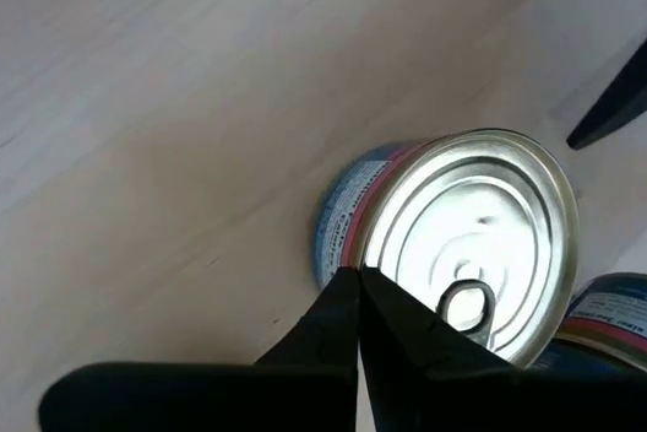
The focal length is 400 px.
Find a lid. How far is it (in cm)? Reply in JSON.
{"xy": [474, 222], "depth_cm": 12.7}
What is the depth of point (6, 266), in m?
0.114
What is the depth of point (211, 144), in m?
0.130
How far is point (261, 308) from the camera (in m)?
0.144
